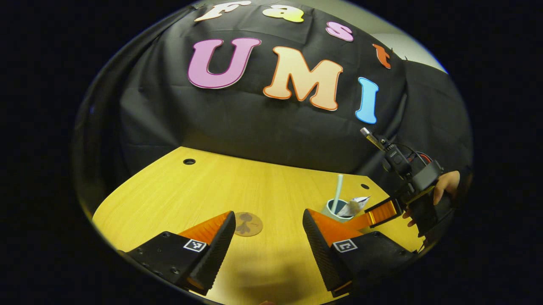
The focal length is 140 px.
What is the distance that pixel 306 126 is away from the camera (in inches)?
23.08

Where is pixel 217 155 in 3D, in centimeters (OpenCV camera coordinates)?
(-26.0, -0.1, 61.9)

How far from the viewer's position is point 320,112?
55.7cm

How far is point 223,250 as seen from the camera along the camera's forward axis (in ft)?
0.278

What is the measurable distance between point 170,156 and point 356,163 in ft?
3.226

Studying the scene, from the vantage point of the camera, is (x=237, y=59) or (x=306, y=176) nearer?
(x=237, y=59)

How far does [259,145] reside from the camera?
618 millimetres

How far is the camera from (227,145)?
0.601m

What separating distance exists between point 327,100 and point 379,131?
16.59 inches

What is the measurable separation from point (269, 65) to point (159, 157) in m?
0.740

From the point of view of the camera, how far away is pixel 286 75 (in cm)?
47.1

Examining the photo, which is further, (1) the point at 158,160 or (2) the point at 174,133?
(2) the point at 174,133

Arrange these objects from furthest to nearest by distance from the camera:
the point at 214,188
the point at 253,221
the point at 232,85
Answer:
the point at 232,85, the point at 214,188, the point at 253,221

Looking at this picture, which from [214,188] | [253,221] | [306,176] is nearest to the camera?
[253,221]

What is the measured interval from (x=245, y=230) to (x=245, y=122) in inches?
18.23

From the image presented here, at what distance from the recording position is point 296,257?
0.672ft

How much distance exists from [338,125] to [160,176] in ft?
2.593

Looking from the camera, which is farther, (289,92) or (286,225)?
(289,92)

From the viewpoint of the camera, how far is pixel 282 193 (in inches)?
17.64

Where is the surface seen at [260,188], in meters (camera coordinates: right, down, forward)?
(-0.040, 0.129, 0.454)

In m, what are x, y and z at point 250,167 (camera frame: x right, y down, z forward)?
(-0.092, 0.062, 0.581)

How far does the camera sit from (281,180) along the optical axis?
21.02 inches

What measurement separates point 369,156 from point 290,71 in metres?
0.707
